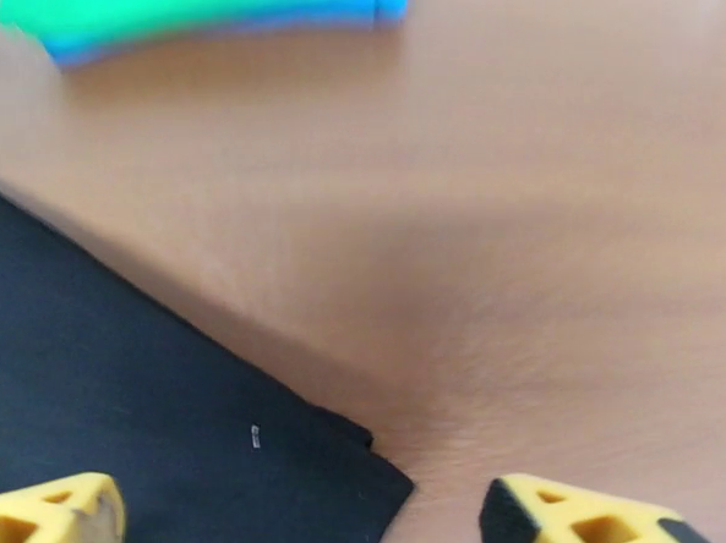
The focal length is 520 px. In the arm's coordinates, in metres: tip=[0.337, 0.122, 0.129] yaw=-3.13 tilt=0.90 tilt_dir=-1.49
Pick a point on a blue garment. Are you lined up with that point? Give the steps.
Blue garment: at (329, 14)
Spot straight below the gripper: (347, 473)
Gap right in the image ≈ -0.001 m
Gap up in the image ≈ 0.238 m
Image right, in the arm's axes = (cos(yaw), sin(yaw)) = (cos(-3.13), sin(-3.13)) = (-1.000, -0.012)
Image up, in the arm's axes = (-sin(yaw), cos(yaw)) = (0.012, -1.000)
Move = gap right × image right + gap up × image up = -0.001 × (-1.000, -0.012) + 0.238 × (0.012, -1.000) = (0.004, -0.238) m
New position = tip + move = (0.337, 0.122) + (0.004, -0.238) = (0.341, -0.116) m
Distance to move = √(0.004² + (-0.238)²) = 0.238 m
Lined up (within 0.02 m)? 0.238 ≥ 0.02, so no
